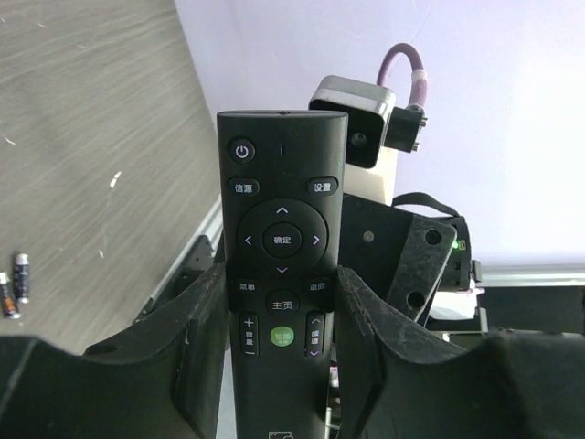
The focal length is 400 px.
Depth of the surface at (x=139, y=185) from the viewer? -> 50.1 cm
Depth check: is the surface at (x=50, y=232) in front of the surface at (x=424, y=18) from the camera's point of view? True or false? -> true
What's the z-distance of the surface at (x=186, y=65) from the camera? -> 62.9 cm
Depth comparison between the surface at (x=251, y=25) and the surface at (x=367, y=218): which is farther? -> the surface at (x=251, y=25)
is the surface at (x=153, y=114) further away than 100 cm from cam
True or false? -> false
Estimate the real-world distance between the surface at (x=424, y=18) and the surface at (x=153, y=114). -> 42.3 cm
